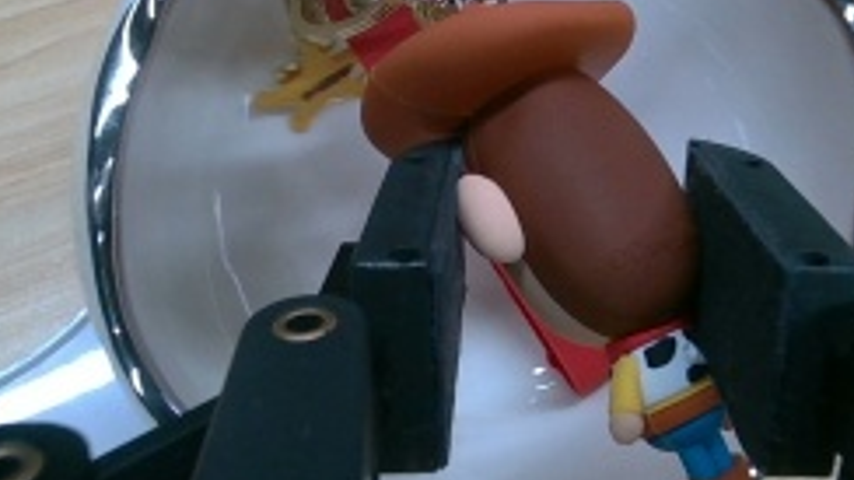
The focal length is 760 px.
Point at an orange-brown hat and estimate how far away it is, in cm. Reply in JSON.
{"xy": [498, 47], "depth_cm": 10.2}
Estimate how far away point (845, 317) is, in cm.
7.4
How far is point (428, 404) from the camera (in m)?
0.077
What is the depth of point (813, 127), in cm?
14.5
